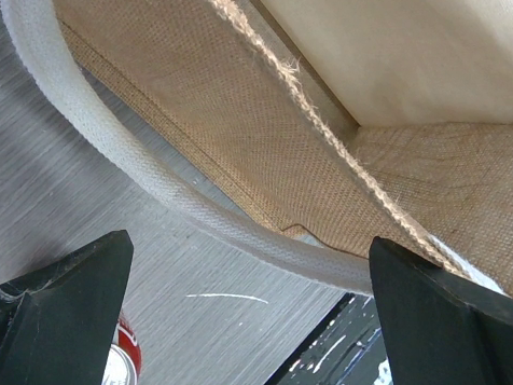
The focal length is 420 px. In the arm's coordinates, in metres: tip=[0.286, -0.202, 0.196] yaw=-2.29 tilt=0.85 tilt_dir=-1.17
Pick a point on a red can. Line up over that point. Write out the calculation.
Red can: at (120, 381)
Spot straight below the gripper: (140, 183)
Error right in the picture ≈ -0.035 m
Error up in the picture ≈ -0.088 m
Picture right, in the arm's axes = (cos(yaw), sin(yaw)) = (cos(-2.29), sin(-2.29)) = (-0.659, -0.752)
Picture up, in the arm's axes = (-sin(yaw), cos(yaw)) = (0.752, -0.659)
Move = error right × picture right + error up × picture up = -0.035 × (-0.659, -0.752) + (-0.088) × (0.752, -0.659) = (-0.043, 0.084) m
Target = tip + move = (0.286, -0.202) + (-0.043, 0.084) = (0.243, -0.118) m
Distance to move = √((-0.043)² + 0.084²) = 0.094 m
Lined up before the move (within 0.02 m)? 0.094 ≥ 0.02, so no
